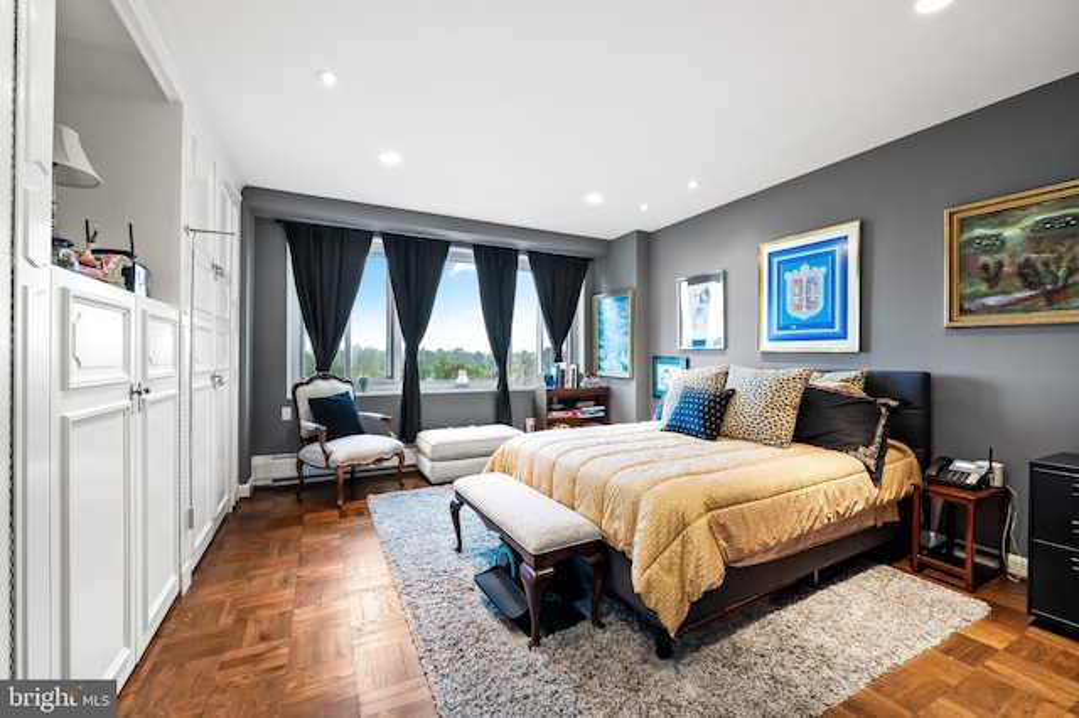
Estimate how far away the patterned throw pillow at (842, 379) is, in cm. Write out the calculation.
Edge pixels: (809, 380), (866, 380)
True span parallel to the image plane ≈ 37.1 cm
Span in the image = 866 - 809 = 57 px
Focal length ≈ 460 px
Distance = focal length * true span / span in the image = 460 * 37.1 / 57 = 299.4 cm
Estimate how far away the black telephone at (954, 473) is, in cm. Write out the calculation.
Edge pixels: (927, 469), (989, 476)
True span parallel to the image plane ≈ 33.8 cm
Span in the image = sqrt((989 - 927)^2 + (476 - 469)^2) = 62 px
Distance = focal length * true span / span in the image = 460 * 33.8 / 62 = 250.8 cm
